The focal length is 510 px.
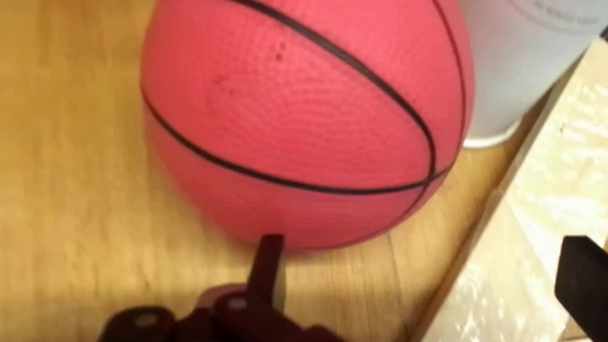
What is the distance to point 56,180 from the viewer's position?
8.71 inches

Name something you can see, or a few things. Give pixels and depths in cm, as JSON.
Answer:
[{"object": "ball", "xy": [304, 88], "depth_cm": 14.4}]

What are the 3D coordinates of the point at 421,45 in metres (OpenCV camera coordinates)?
(0.035, -0.037, 0.150)

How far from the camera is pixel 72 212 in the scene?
21.8 centimetres

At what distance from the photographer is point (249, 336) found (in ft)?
0.338

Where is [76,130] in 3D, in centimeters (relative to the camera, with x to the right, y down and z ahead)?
(-10.0, -1.8, 23.0)

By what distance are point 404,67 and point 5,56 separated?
184 millimetres

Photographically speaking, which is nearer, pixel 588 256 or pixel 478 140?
pixel 588 256

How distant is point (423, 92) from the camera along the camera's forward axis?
0.500 ft

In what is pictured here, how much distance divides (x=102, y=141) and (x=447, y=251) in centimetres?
16.8

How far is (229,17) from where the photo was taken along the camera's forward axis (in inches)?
5.66

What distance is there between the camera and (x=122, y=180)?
227 mm

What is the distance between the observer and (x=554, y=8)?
0.185 meters

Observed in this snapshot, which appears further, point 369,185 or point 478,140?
point 478,140

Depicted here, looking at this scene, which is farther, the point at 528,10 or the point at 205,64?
the point at 528,10

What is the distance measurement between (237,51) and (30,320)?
13.9cm

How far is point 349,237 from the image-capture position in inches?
6.96
